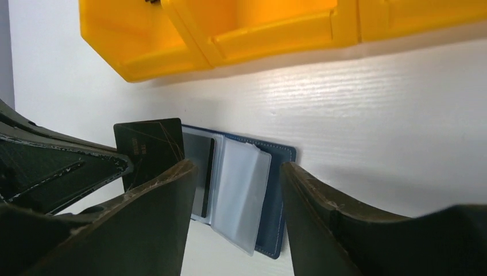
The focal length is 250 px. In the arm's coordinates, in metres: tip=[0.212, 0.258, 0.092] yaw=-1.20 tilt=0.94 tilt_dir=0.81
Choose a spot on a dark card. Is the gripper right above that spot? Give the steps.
Dark card: pixel (150, 150)
Spot straight below the gripper: (285, 153)
Error right in the picture ≈ -0.098 m
Error up in the picture ≈ 0.002 m
Picture right, in the arm's axes = (cos(yaw), sin(yaw)) = (cos(-1.20), sin(-1.20)) = (0.362, -0.932)
Picture up, in the arm's axes = (-sin(yaw), cos(yaw)) = (0.932, 0.362)
Move = error right · picture right + error up · picture up = -0.098 · (0.362, -0.932) + 0.002 · (0.932, 0.362) = (-0.034, 0.092) m
Goal = tip + move = (0.212, 0.258) + (-0.034, 0.092) = (0.178, 0.350) m
Distance to move = √((-0.034)² + 0.092²) = 0.098 m
Lined up (within 0.02 m)? 0.098 ≥ 0.02, so no
